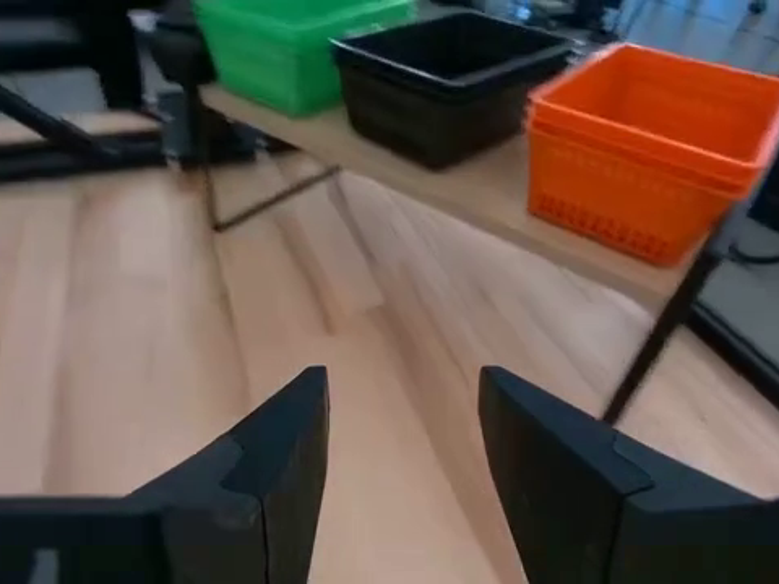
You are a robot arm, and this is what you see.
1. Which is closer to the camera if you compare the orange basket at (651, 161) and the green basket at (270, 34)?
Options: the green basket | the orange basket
the orange basket
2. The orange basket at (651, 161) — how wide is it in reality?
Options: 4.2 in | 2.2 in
4.2 in
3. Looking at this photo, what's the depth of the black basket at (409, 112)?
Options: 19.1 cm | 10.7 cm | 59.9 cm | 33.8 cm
33.8 cm
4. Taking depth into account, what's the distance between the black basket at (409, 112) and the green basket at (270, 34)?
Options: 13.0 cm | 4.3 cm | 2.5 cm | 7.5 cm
13.0 cm
